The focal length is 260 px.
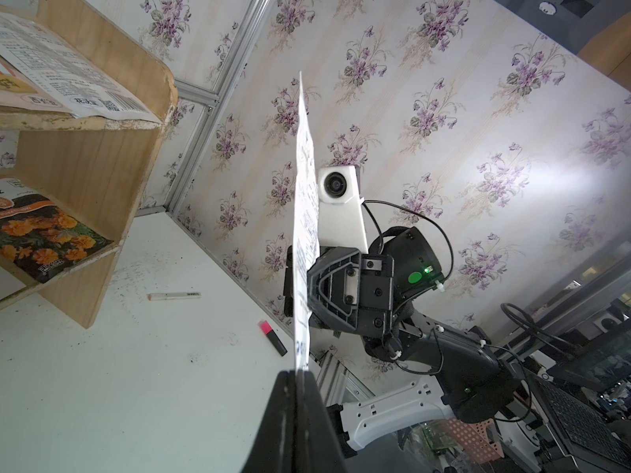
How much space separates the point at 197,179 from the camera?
903mm

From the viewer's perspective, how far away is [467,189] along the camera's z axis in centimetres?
71.7

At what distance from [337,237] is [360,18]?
679mm

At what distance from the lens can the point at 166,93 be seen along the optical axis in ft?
1.043

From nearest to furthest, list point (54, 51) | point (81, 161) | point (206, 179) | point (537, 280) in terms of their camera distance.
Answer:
point (54, 51), point (81, 161), point (537, 280), point (206, 179)

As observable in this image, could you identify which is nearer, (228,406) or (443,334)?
(443,334)

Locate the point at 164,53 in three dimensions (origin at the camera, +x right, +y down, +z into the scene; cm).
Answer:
(-35.7, -40.6, 59.7)

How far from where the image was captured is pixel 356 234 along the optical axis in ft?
0.847

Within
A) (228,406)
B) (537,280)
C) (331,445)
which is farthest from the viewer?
(537,280)

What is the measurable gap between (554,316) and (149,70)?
0.916 meters

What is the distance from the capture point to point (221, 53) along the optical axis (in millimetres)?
728

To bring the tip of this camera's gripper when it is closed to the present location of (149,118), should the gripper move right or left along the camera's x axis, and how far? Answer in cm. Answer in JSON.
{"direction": "left", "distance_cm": 19.3}

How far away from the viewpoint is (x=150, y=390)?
19.11 inches

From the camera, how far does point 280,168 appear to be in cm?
82.3

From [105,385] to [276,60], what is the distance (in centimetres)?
82.5

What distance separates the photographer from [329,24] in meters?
0.700

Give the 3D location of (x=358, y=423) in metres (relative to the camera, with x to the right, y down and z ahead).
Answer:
(0.079, 0.330, 0.512)

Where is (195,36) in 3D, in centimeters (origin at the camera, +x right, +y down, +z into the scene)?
(-29.9, -46.6, 63.2)

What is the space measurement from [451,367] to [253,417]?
1.393ft

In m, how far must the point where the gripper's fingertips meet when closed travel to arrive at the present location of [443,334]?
0.351

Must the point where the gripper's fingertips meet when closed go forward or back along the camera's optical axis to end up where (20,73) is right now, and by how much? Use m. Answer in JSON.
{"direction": "forward", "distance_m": 0.118}

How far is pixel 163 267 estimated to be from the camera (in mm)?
708

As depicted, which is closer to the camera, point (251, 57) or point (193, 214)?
point (251, 57)

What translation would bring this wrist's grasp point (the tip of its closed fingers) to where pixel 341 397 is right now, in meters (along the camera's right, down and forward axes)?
(0.078, 0.387, 0.685)

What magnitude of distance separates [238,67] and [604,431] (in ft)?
4.238

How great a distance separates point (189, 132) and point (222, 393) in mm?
703
